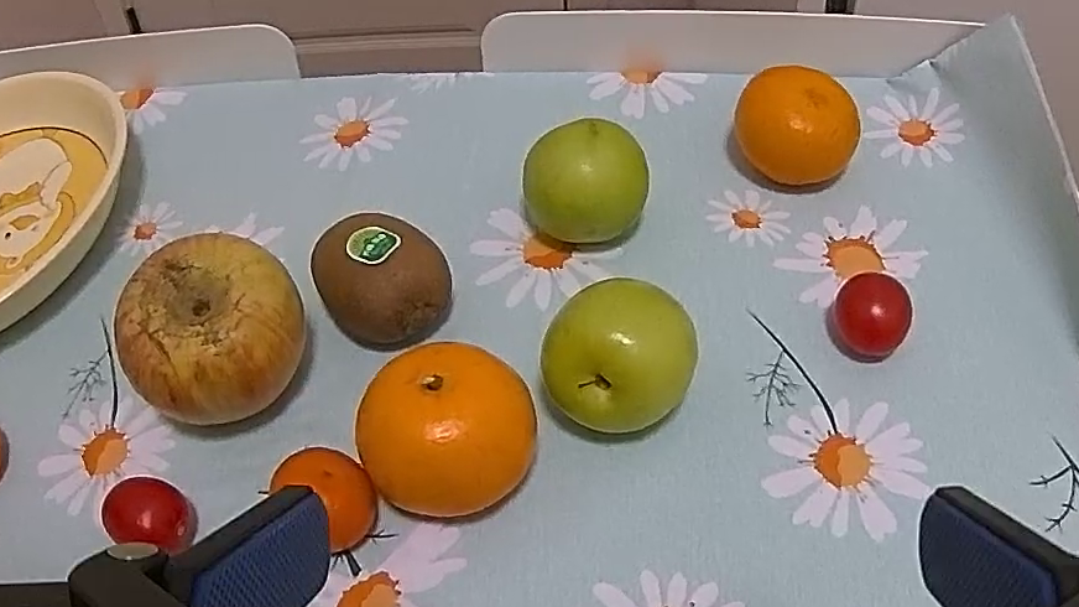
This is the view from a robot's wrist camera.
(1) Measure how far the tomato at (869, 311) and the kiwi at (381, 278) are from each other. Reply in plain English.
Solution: That's roughly 18.7 cm.
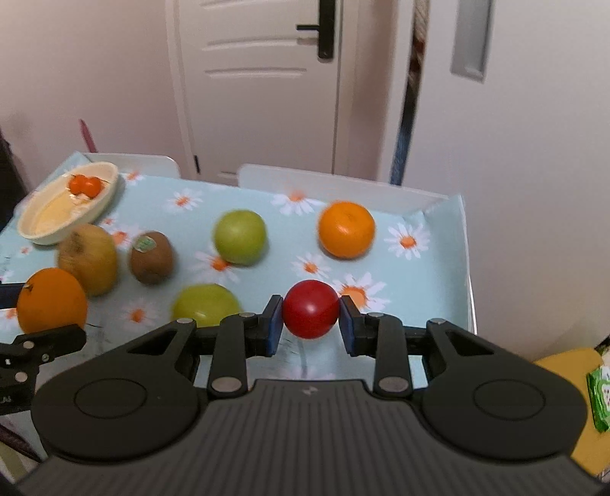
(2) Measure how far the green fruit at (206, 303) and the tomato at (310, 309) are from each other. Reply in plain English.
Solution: That's roughly 8.9 cm.
